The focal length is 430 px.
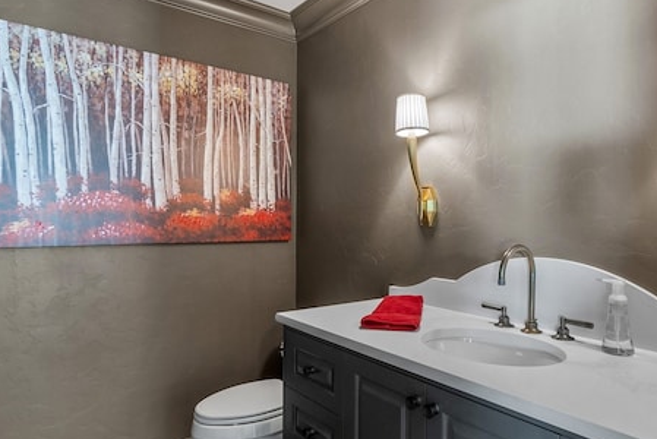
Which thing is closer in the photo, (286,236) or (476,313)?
(476,313)

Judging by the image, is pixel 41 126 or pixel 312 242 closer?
pixel 41 126

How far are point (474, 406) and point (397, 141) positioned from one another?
1304mm

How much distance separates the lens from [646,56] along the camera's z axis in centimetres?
108

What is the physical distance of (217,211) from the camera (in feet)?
7.88

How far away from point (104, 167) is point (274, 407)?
133 centimetres

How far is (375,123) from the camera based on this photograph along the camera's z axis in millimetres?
2085

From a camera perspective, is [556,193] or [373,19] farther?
[373,19]

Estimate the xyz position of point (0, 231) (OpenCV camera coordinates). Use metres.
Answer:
(-1.31, 0.05, 1.93)

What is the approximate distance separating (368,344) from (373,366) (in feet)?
0.20

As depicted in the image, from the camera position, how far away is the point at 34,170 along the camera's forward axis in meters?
1.98

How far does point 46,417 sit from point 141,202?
1.01 meters

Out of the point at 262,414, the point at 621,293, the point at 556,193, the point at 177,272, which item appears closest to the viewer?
the point at 621,293

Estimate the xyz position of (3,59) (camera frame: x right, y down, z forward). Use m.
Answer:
(-1.30, -0.65, 1.94)

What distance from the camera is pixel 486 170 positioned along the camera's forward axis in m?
1.52

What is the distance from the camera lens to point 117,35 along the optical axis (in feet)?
7.15

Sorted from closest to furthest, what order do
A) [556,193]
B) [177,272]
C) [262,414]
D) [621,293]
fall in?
[621,293] < [556,193] < [262,414] < [177,272]

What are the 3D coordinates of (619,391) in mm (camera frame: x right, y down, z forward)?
(598, 353, 813)

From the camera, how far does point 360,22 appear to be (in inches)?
85.0

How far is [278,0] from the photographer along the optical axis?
2.44m

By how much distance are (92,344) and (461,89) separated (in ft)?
6.54

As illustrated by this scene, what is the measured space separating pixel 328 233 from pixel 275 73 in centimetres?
101

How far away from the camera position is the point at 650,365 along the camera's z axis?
3.13ft
